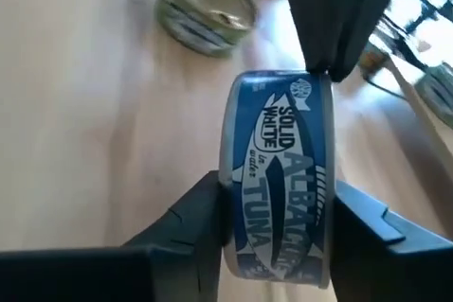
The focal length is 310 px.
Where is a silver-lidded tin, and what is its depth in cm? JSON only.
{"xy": [278, 154], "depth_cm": 8.6}
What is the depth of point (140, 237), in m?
0.064
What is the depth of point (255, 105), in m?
0.092
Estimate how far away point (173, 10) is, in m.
0.239
